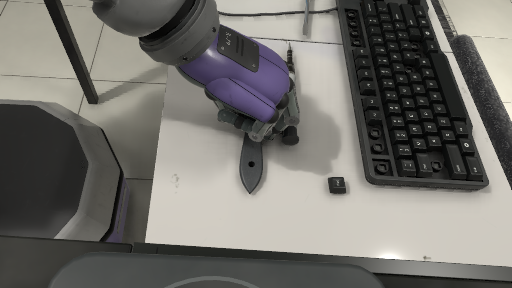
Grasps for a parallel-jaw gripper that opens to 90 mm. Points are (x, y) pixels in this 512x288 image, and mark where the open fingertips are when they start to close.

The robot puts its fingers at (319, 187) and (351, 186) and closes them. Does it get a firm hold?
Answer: Yes

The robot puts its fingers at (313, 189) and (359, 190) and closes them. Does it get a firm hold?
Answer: Yes

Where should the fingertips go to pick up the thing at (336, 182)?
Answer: [[318, 186], [353, 186]]

